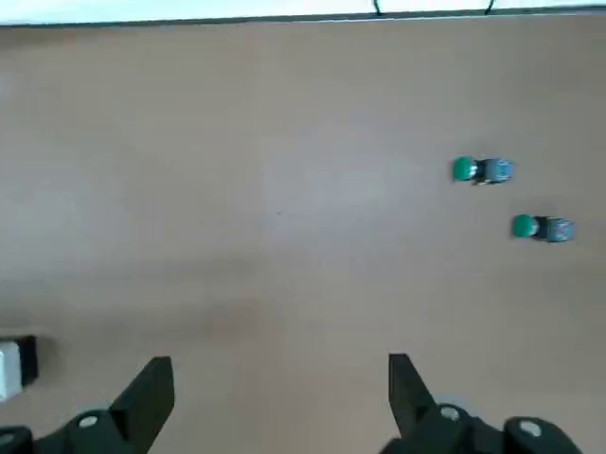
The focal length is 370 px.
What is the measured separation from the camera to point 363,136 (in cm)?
57.8

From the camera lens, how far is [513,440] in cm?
8.7

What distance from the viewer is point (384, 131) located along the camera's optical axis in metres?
0.579

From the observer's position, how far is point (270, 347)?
0.576m

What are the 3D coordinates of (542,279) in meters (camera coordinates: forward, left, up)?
(0.594, -0.388, -0.083)

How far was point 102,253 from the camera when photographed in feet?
1.841

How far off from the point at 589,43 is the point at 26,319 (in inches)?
39.00

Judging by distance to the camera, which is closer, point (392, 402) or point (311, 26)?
point (392, 402)

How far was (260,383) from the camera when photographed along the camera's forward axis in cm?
57.6

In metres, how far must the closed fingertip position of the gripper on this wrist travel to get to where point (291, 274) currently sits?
0.421

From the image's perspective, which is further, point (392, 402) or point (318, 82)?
point (318, 82)

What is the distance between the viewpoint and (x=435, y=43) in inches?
22.86

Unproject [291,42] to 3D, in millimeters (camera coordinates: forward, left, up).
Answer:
(570, 20, 292)

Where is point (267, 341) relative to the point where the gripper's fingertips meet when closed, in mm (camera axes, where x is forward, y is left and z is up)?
(420, 49, -124)

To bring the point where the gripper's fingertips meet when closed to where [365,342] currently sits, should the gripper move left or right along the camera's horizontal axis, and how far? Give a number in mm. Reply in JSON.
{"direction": "right", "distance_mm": 105}

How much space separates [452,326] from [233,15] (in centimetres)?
60.0

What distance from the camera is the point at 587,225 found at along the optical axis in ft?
1.955

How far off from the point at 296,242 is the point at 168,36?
1.234 ft

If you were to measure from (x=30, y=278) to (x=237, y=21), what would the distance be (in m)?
0.508

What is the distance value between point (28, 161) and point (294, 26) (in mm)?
459

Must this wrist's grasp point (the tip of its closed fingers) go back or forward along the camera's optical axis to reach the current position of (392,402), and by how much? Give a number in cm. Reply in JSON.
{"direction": "back", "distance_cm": 2.5}

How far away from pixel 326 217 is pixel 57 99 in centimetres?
44.9

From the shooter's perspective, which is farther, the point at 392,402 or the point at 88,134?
the point at 88,134

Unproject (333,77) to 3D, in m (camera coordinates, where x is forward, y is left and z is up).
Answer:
(0.574, -0.046, 0.238)

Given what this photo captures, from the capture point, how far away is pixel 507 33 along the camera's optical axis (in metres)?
0.585
